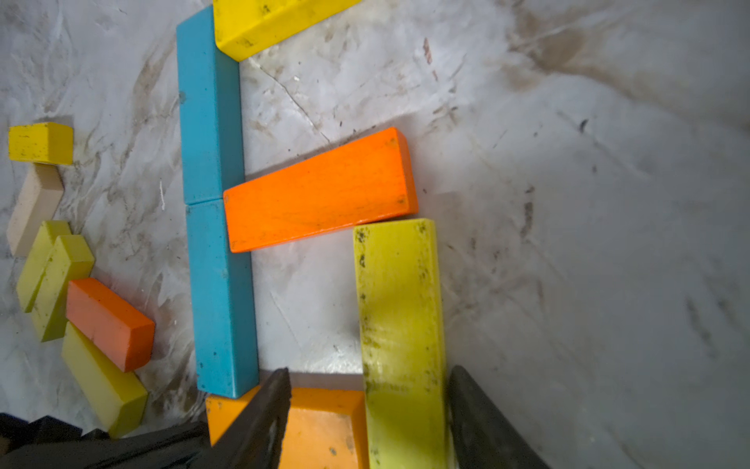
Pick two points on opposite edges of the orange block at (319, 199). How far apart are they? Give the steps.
Actual span ≈ 2.8 cm
Edge pixels: (310, 158), (327, 232)
Span in the image = √((327 − 310)² + (232 − 158)²) = 76 px
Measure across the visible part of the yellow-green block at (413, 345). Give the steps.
Actual span ≈ 2.9 cm
Edge pixels: (361, 349), (444, 343)
Span in the image = √((444 − 361)² + (349 − 343)²) = 83 px
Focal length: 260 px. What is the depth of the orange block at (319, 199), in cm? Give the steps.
Distance = focal length × actual span ÷ span in the image = 260 × 2.8 ÷ 76 = 9.6 cm
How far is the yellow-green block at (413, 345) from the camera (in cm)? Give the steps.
Distance = focal length × actual span ÷ span in the image = 260 × 2.9 ÷ 83 = 9.1 cm
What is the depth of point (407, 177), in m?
0.092
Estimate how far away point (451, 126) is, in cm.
9.6
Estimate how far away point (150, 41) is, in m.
0.174
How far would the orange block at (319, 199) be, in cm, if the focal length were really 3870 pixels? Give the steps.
Distance = focal length × actual span ÷ span in the image = 3870 × 2.8 ÷ 76 = 142.6 cm
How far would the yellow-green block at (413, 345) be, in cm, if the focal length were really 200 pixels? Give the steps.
Distance = focal length × actual span ÷ span in the image = 200 × 2.9 ÷ 83 = 7.0 cm
